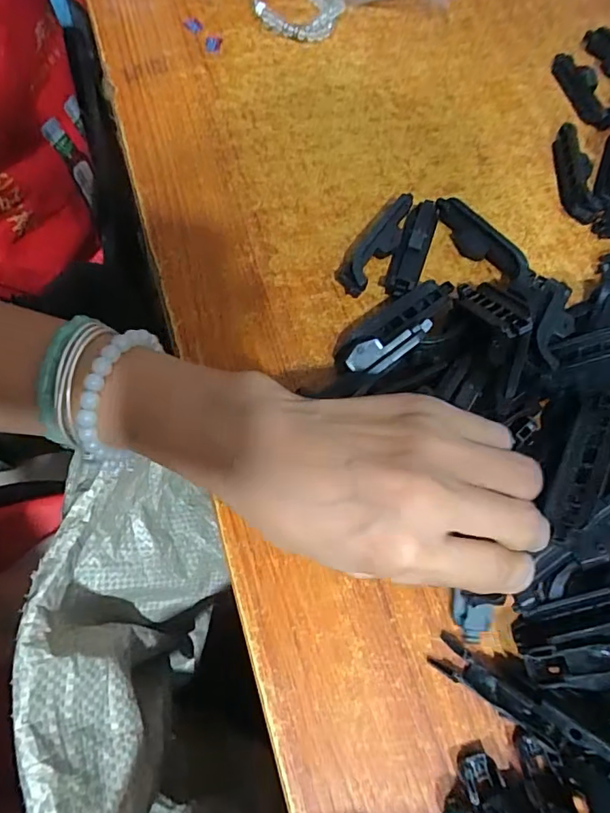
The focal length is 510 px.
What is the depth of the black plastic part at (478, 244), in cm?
30.1
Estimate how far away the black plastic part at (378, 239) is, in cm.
29.6
